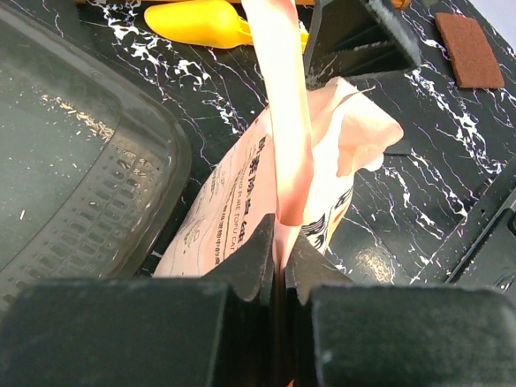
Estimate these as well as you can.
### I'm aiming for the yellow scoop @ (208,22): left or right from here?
Left

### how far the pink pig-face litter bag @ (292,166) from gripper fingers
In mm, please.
43 millimetres

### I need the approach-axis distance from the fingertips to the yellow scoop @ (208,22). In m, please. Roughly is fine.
0.34 metres

